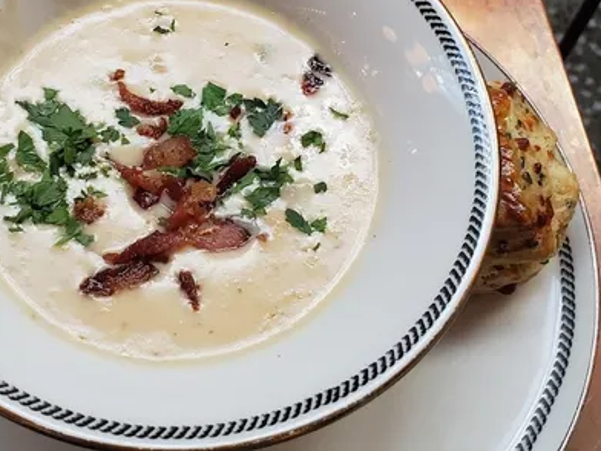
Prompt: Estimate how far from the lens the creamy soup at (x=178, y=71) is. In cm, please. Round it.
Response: Approximately 57 cm.

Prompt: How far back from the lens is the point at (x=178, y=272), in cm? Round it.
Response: About 52 cm from the camera.

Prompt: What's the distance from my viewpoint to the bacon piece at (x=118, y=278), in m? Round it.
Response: Around 0.52 m.

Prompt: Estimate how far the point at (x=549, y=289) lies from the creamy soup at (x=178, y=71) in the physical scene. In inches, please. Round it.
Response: It comes to 6 in.

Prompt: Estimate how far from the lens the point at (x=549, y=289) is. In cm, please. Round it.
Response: Estimated at 55 cm.

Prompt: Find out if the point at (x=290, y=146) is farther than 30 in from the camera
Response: no

